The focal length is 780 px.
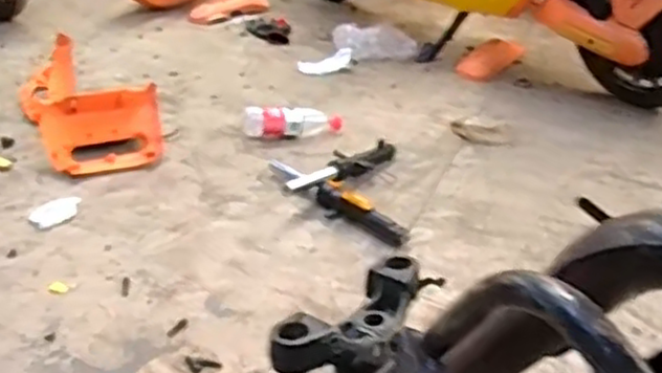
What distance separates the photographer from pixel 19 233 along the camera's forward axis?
1.344 meters

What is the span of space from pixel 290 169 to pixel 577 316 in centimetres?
129.4

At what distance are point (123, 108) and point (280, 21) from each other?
91.7cm

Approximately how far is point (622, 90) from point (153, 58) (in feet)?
4.119

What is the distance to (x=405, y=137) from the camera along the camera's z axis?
5.823ft

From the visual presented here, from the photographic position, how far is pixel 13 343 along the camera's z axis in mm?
1115

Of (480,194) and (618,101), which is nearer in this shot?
(480,194)

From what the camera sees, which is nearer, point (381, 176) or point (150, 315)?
point (150, 315)

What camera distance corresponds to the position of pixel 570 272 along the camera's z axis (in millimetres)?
430

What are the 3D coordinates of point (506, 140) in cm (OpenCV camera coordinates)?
(39.9, -10.4, 176.4)

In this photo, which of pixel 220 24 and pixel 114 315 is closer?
pixel 114 315

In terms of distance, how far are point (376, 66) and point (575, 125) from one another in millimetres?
564

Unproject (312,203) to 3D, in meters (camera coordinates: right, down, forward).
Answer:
(-0.035, 0.033, 1.492)

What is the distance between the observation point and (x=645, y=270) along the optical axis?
385mm

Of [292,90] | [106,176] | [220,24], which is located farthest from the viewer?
[220,24]

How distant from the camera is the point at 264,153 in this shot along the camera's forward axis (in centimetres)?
167.6

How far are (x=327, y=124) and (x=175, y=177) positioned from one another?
0.389 metres

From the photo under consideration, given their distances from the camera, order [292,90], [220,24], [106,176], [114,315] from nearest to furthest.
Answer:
[114,315] < [106,176] < [292,90] < [220,24]

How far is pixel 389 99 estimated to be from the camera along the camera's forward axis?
6.337 ft

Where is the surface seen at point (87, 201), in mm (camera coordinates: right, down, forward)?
(-450, 28, 1436)

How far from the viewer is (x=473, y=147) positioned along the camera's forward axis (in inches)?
69.05

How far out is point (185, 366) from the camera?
1096 mm

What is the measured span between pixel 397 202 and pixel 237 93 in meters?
0.632
